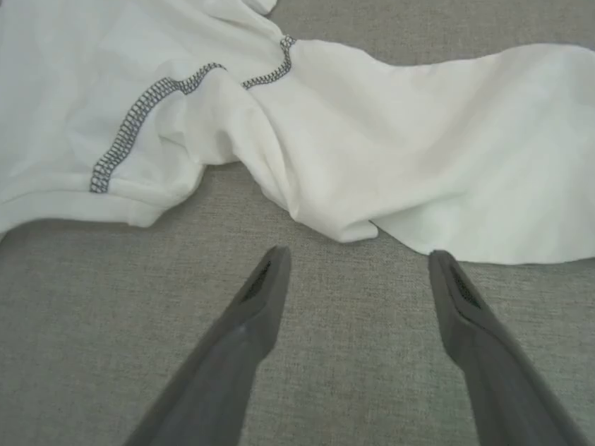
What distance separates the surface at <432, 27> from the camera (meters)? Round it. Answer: About 0.19 m.
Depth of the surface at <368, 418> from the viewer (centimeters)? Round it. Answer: About 12 cm.
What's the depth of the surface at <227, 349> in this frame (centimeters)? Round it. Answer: About 8 cm.
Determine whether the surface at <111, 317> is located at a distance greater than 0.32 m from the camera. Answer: Nope.
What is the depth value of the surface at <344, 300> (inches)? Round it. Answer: About 6 in.
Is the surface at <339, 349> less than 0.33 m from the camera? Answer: Yep.
